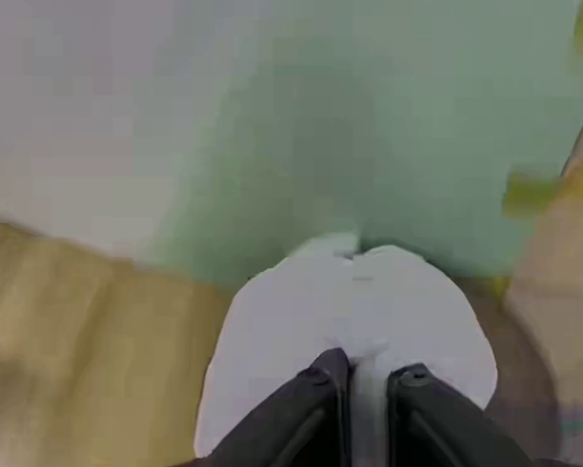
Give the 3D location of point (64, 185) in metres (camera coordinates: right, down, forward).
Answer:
(-0.366, -0.065, 0.501)

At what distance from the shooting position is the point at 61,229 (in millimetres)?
584

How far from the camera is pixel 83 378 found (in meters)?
0.472

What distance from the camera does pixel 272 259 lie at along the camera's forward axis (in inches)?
19.88

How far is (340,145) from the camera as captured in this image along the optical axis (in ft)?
1.172

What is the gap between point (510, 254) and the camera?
41.0cm

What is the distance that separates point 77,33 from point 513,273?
2.094ft

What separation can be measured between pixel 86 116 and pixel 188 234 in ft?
0.701

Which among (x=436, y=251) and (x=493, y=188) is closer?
(x=493, y=188)

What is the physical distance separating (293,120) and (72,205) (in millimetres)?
413

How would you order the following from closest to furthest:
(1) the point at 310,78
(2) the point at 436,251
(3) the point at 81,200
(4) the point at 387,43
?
(4) the point at 387,43 < (1) the point at 310,78 < (2) the point at 436,251 < (3) the point at 81,200

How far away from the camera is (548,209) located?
1.150 feet

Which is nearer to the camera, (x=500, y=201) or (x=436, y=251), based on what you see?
(x=500, y=201)

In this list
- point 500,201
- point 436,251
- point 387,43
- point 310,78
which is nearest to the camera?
point 387,43

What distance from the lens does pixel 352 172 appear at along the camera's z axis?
14.84 inches

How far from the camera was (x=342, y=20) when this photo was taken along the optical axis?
0.268 metres

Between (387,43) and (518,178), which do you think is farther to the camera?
(518,178)

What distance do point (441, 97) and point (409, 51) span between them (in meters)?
0.056

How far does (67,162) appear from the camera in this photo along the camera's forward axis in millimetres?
465

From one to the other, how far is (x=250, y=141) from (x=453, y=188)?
230 millimetres

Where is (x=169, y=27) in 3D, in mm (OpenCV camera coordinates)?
(-130, -194, 303)

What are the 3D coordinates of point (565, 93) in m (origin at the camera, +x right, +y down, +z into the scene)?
(0.260, -0.134, 0.254)

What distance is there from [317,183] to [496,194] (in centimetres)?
20.7
